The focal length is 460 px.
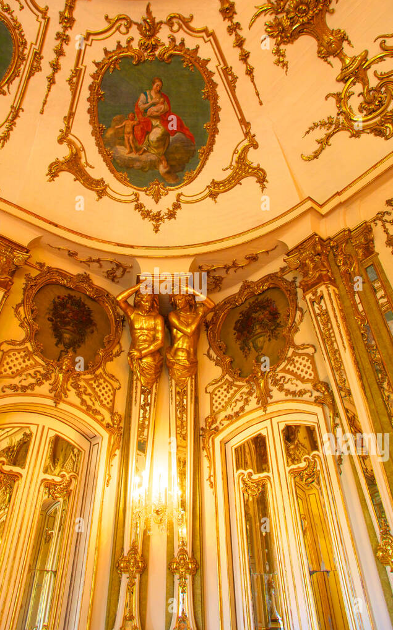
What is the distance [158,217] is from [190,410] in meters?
3.35

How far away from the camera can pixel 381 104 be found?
6341 mm

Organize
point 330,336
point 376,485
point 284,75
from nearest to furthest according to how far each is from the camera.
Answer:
point 376,485
point 330,336
point 284,75

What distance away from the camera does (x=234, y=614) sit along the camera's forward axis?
18.7ft

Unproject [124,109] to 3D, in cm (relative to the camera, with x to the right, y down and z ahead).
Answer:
(-122, -345, 774)

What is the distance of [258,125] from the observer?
7.56 meters

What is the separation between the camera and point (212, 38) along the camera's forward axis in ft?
24.0

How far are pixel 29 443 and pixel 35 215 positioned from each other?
340cm

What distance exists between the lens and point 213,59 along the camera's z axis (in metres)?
7.43

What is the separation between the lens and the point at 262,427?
659 centimetres

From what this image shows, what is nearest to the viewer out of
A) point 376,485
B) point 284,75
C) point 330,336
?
point 376,485

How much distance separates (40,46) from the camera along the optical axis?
699 cm

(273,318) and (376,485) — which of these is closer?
(376,485)

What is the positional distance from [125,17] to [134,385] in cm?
581

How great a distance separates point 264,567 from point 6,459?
3.53m

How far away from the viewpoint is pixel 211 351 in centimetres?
782

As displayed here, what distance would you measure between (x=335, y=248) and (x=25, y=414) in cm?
494

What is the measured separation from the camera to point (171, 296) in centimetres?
787

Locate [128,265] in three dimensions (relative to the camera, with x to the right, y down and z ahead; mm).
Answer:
(-1185, -864, 7986)

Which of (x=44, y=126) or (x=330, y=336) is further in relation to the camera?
(x=44, y=126)

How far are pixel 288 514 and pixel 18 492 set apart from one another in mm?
3423

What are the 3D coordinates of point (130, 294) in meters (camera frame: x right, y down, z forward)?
(-1.09, -0.33, 7.53)
